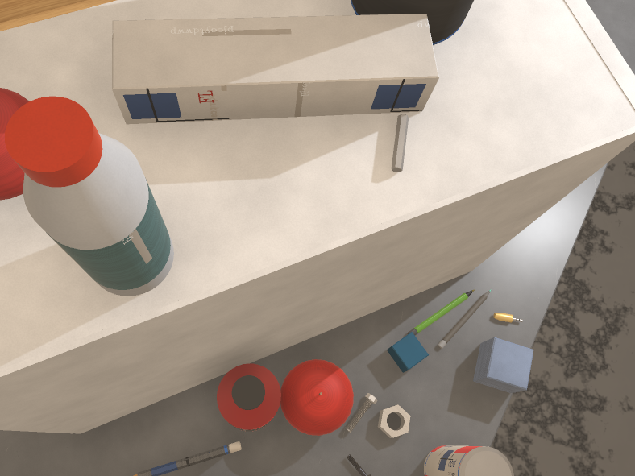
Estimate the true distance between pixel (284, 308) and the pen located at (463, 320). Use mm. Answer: 336 millimetres
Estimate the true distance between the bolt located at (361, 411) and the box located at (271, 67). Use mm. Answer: 455 millimetres
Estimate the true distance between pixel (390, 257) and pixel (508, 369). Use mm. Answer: 303 millimetres
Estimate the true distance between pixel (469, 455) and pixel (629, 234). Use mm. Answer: 1220 millimetres
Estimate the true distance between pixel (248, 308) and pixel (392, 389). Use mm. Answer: 346 millimetres
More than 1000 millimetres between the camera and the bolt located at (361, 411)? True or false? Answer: false
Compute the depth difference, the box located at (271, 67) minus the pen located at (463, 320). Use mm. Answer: -384 millimetres
